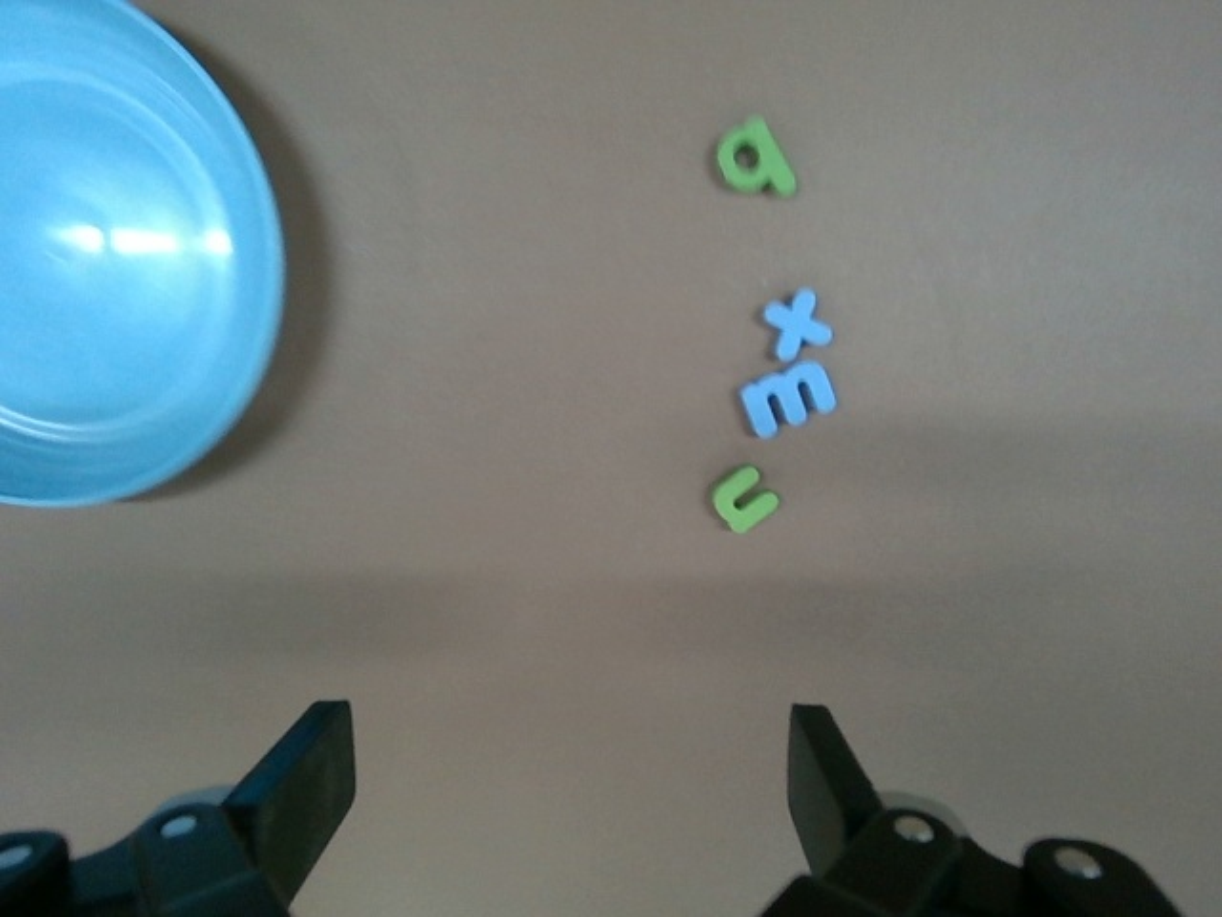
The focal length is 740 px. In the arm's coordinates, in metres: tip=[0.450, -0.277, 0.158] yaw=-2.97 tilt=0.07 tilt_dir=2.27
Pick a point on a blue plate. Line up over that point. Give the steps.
Blue plate: at (115, 381)
Going straight down, the gripper lands at: (581, 551)
Gap right in the image ≈ -0.191 m
Gap up in the image ≈ 0.081 m
Image right, in the arm's axes = (cos(yaw), sin(yaw)) = (cos(-2.97), sin(-2.97)) = (-0.985, -0.171)
Image up, in the arm's axes = (-sin(yaw), cos(yaw)) = (0.171, -0.985)
Move = gap right × image right + gap up × image up = -0.191 × (-0.985, -0.171) + 0.081 × (0.171, -0.985) = (0.202, -0.047) m
Target = tip + move = (0.450, -0.277) + (0.202, -0.047) = (0.652, -0.324) m
Length of the move = √(0.202² + (-0.047)²) = 0.207 m
Lined up before moving (within 0.02 m)? 0.207 ≥ 0.02, so no
